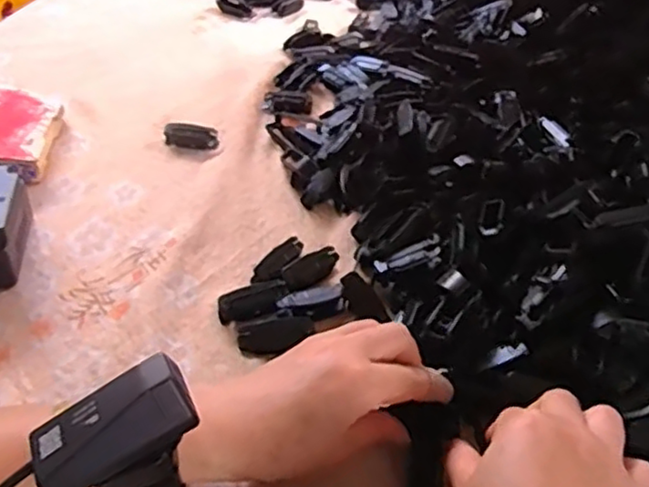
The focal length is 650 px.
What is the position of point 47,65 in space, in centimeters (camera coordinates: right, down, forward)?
(-29.8, -19.2, 67.0)

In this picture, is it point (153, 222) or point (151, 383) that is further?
point (153, 222)

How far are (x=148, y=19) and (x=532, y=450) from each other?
26.44 inches

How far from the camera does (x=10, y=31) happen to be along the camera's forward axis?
0.719 m

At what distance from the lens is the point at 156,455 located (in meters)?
0.299

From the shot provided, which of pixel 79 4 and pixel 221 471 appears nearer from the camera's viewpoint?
pixel 221 471

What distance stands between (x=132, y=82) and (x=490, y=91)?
1.230 ft

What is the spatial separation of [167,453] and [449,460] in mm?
149

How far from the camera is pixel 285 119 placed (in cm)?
62.4

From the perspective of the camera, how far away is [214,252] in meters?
0.498

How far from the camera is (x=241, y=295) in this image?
449 mm

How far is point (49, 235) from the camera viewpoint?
49.1 centimetres

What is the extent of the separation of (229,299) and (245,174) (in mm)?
154

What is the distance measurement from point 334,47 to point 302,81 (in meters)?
0.090

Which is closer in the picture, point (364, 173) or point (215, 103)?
point (364, 173)

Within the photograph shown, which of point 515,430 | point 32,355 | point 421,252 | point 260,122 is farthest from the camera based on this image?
point 260,122

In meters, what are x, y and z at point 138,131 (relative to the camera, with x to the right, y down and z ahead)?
(-0.177, -0.107, 0.602)

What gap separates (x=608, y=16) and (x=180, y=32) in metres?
0.485

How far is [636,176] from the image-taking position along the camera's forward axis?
0.464 m

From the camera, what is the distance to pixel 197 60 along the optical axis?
70.6 cm

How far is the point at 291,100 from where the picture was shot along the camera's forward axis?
0.638 meters

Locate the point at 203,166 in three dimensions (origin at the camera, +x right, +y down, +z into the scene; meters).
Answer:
(-0.108, -0.069, 0.570)

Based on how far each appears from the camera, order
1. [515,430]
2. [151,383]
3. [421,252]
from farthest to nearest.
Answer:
1. [421,252]
2. [515,430]
3. [151,383]
